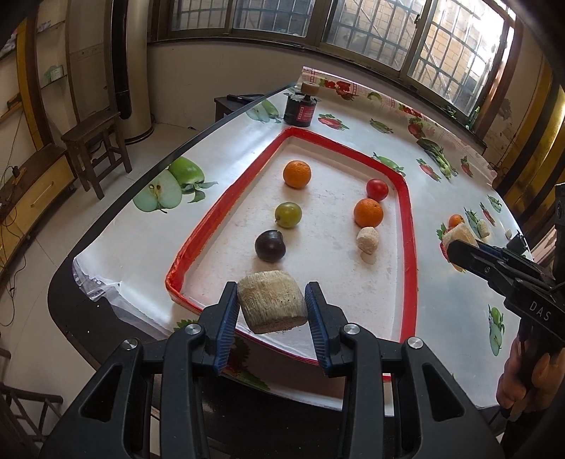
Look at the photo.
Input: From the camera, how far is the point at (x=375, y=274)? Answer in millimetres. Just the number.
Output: 210
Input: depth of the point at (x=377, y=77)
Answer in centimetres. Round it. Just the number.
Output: 98
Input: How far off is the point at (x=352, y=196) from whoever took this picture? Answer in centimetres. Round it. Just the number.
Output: 28
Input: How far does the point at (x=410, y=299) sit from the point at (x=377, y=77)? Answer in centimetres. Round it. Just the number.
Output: 141
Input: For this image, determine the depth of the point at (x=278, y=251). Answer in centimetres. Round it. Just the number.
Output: 19
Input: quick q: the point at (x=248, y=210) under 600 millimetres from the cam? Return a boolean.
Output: True
